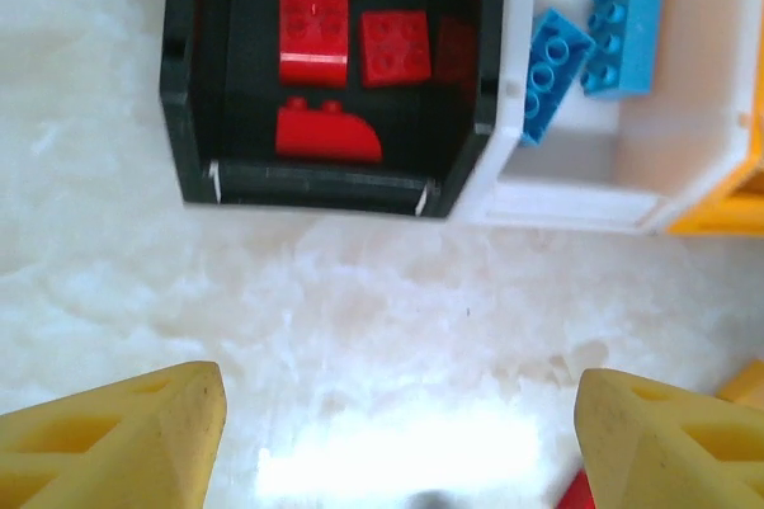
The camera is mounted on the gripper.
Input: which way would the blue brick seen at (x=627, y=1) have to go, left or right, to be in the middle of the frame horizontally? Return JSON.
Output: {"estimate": "left"}
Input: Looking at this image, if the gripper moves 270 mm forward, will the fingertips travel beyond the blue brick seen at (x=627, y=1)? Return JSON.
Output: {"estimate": true}
